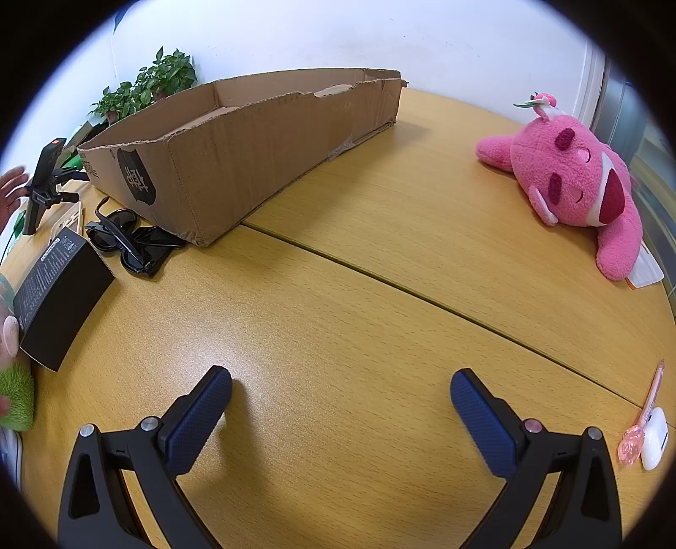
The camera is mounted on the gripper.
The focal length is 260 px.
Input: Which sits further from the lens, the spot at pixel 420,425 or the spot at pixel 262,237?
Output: The spot at pixel 262,237
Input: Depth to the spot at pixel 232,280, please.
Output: 15 cm
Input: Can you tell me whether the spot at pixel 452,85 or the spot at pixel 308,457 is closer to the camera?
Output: The spot at pixel 308,457
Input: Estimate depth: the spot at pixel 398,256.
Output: 16 cm
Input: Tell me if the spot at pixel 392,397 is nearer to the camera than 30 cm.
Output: Yes
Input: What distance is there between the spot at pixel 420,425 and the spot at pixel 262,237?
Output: 15 cm
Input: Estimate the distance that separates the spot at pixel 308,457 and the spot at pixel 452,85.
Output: 96 cm
